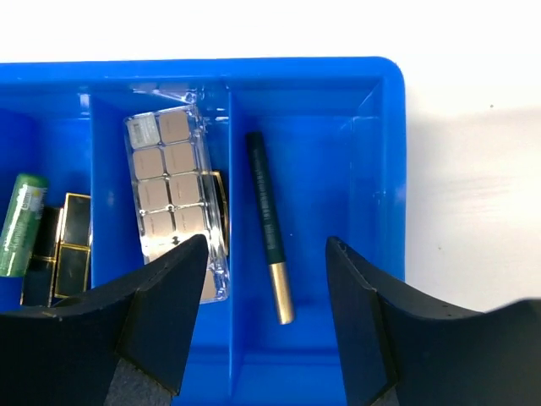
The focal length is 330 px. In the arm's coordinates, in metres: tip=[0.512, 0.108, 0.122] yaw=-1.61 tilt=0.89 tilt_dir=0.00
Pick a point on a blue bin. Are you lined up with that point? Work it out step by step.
Blue bin: pixel (330, 114)
Spot straight below the gripper: (277, 229)
Error right in the picture ≈ 0.038 m
Error up in the picture ≈ 0.083 m
Picture right, in the arm's axes = (cos(yaw), sin(yaw)) = (cos(-1.61), sin(-1.61)) = (-0.039, -0.999)
Picture up, in the arm's axes = (-sin(yaw), cos(yaw)) = (0.999, -0.039)
Move = error right × picture right + error up × picture up = 0.038 × (-0.039, -0.999) + 0.083 × (0.999, -0.039) = (0.081, -0.041) m
Goal = tip + move = (0.512, 0.108) + (0.081, -0.041) = (0.593, 0.067) m
Distance to move = √(0.081² + (-0.041)²) = 0.091 m
Lined up (within 0.02 m)? 0.091 ≥ 0.02, so no
